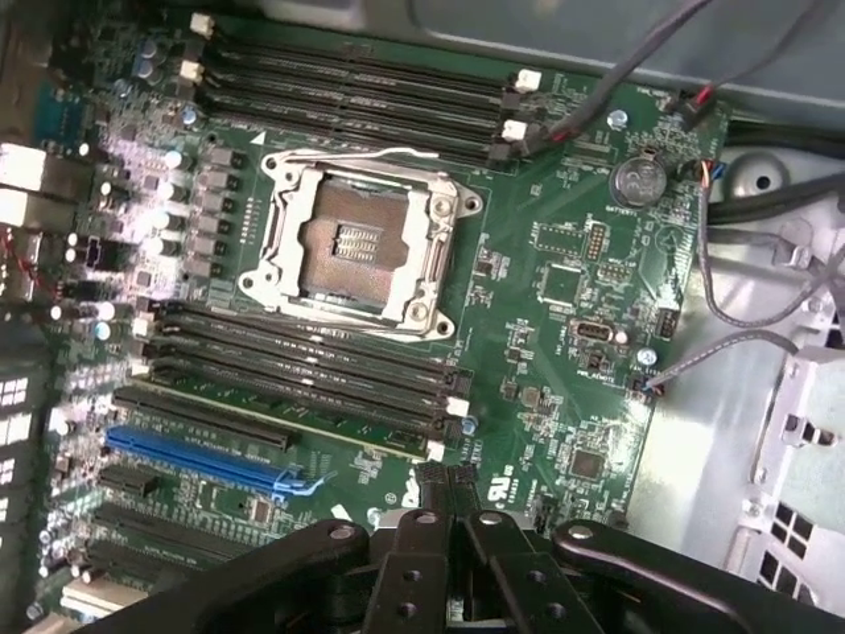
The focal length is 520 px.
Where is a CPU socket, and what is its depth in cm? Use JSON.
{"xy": [358, 238], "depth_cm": 23.4}
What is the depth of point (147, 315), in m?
0.238
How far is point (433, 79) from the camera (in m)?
0.223
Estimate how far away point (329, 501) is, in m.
0.244
